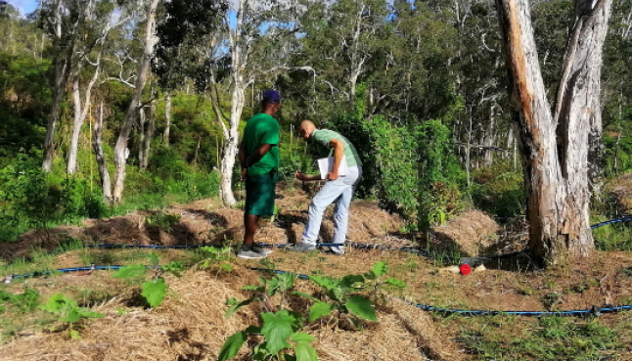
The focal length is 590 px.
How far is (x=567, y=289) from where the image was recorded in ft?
17.7

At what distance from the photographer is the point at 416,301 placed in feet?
17.4

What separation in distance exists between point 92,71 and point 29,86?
10.7 feet

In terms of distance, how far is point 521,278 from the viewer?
233 inches

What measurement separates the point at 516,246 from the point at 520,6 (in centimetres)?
309

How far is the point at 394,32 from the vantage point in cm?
3409

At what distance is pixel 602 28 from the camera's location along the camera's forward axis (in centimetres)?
659

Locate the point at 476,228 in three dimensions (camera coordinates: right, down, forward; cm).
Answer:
(284, 85, 1019)

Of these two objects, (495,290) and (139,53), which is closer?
(495,290)

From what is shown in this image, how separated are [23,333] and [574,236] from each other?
202 inches

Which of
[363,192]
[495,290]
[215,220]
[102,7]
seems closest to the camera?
[495,290]

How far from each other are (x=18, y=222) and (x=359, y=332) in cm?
854

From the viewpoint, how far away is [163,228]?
904 cm

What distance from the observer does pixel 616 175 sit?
42.7ft

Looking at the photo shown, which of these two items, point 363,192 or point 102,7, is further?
point 102,7

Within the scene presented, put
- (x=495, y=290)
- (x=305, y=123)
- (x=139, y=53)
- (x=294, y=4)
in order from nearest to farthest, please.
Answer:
1. (x=495, y=290)
2. (x=305, y=123)
3. (x=294, y=4)
4. (x=139, y=53)

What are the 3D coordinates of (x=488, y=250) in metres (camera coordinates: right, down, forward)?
(2.49, 1.02, 8.33)

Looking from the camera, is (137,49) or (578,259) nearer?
(578,259)

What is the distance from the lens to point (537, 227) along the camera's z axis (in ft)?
20.2

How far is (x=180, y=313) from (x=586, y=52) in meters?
5.26

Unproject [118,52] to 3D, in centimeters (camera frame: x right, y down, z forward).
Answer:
(-1092, -710, 3313)

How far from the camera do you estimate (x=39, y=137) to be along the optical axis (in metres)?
29.7

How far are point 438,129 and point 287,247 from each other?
6.59 m
